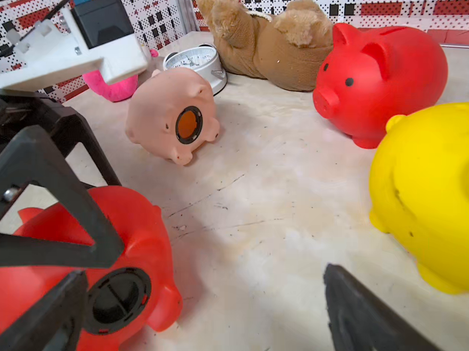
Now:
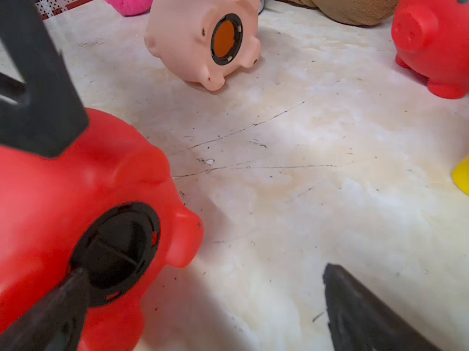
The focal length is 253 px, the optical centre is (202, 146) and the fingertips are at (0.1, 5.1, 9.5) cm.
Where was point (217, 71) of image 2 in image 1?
[185, 149]
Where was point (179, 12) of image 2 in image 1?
[148, 112]
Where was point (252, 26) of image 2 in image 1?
[209, 110]
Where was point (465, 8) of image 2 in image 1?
[351, 88]
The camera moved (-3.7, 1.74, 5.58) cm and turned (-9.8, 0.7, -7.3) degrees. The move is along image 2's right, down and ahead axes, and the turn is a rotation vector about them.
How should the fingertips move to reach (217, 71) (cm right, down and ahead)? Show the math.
Same point in image 1: (185, 149)
Lens distortion: small
Corrected for the turn = (185, 149) rotated by (9.8, -0.7, 7.3) degrees = (184, 103)
Shift in x = 184 − 217 = -33 px
Pixels from centre = 184 − 202 = -18 px
Depth = (focal length × move right − pixels from centre × move ahead) / shift = (253 × (-3.7) − (-18) × 5.58) / (-33) = (-936.1 − (-100.44)) / (-33) = -835.66 / (-33) = 25.3 cm
Right of the camera ≈ 1.6 cm
Down from the camera ≈ -7.0 cm
Offset = (right, down, depth) − fingertips = (1.6, -7.0, 25.3) − (0.1, 5.1, 9.5) = (1.5, -12.1, 15.8) cm
Would closing now pinch that exact spot? no
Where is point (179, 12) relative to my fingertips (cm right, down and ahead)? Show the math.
Same point in image 1: (148, 112)
Lens distortion: small, but non-square pixels can throw off triangulation
Depth ≈ 22.1 cm
Right of the camera ≈ -2.0 cm
Down from the camera ≈ -10.9 cm
Offset = (right, down, depth) − fingertips = (-2.0, -10.9, 22.1) − (0.1, 5.1, 9.5) = (-2.1, -16.0, 12.6) cm
Would closing now pinch that exact spot? no
